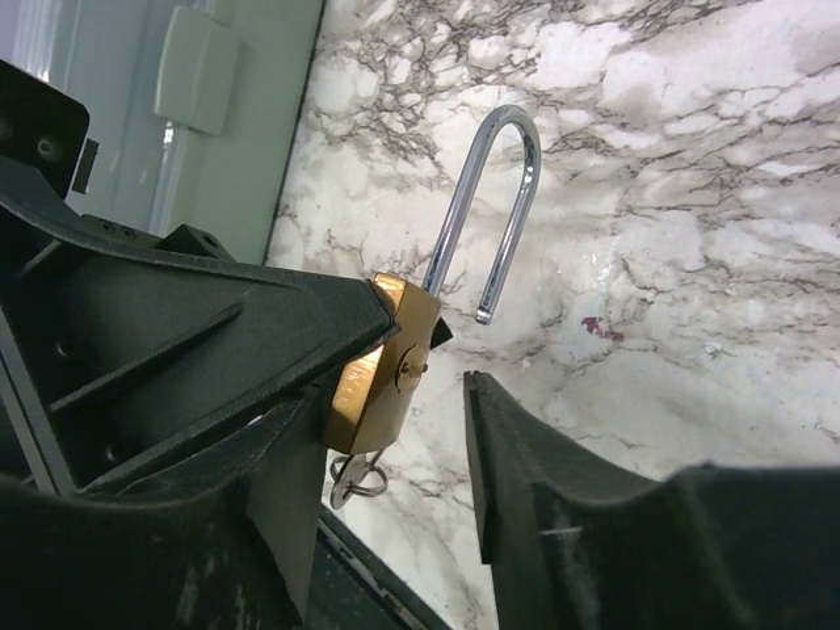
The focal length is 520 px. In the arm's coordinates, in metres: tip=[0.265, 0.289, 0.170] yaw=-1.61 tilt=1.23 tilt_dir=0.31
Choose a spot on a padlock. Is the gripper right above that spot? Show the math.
Padlock: pixel (377, 383)
Spot straight below the gripper: (403, 386)
Error right in the image: about 0.013 m (measured parallel to the ground, though from here the point appears left of the landing spot)
Error up in the image: about -0.001 m
Image right, in the arm's axes = (cos(yaw), sin(yaw)) = (cos(-1.61), sin(-1.61)) = (-0.039, -0.999)
Image up, in the arm's axes = (-sin(yaw), cos(yaw)) = (0.999, -0.039)
Move = error right * image right + error up * image up = 0.013 * (-0.039, -0.999) + (-0.001) * (0.999, -0.039) = (-0.002, -0.013) m
New position = tip + move = (0.265, 0.289) + (-0.002, -0.013) = (0.263, 0.276) m
Length of the move = sqrt((-0.002)^2 + (-0.013)^2) = 0.013 m
Lined up (within 0.02 m)? 0.013 < 0.02, so yes
